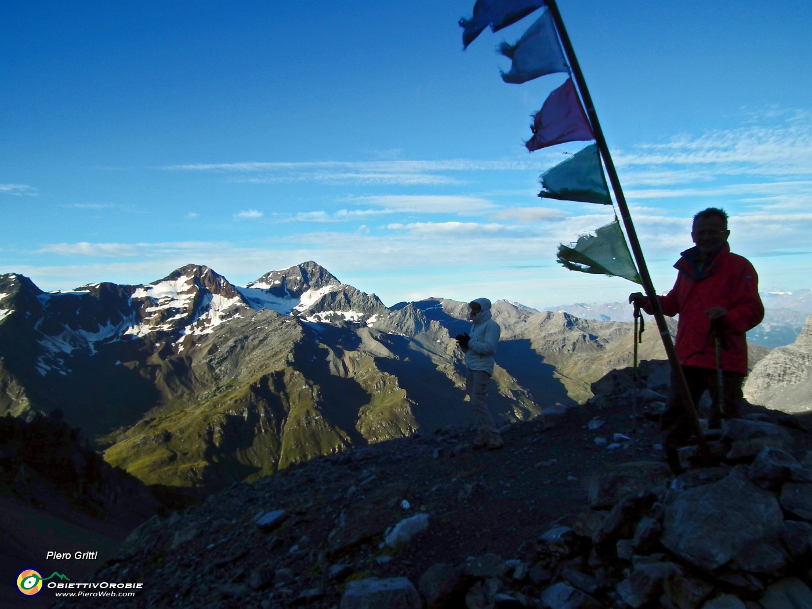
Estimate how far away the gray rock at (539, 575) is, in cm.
586.3
